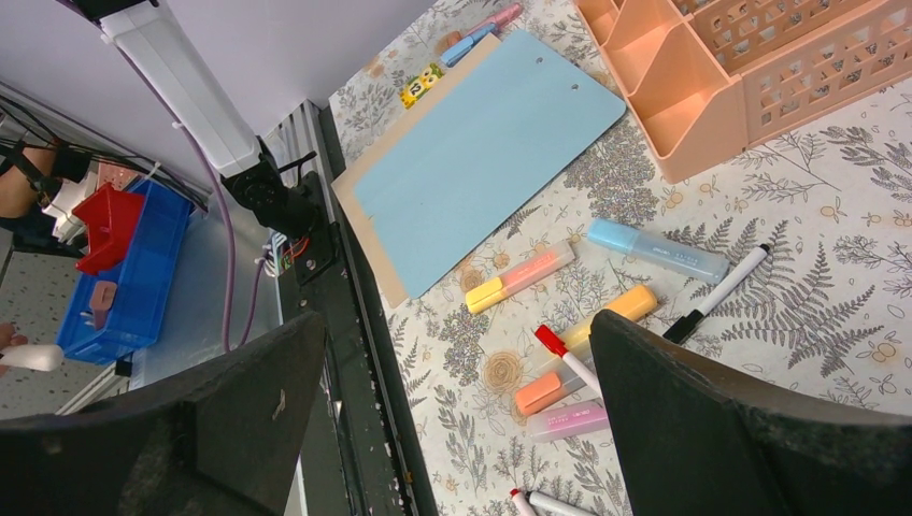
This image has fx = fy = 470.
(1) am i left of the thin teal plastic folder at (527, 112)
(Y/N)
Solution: Y
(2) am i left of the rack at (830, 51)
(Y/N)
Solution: Y
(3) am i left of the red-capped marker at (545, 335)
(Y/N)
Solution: Y
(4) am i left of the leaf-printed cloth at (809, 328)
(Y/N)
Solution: Y
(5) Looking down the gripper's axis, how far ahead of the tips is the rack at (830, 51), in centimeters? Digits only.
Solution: 23.6
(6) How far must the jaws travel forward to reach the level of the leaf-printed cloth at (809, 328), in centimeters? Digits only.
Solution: 9.1
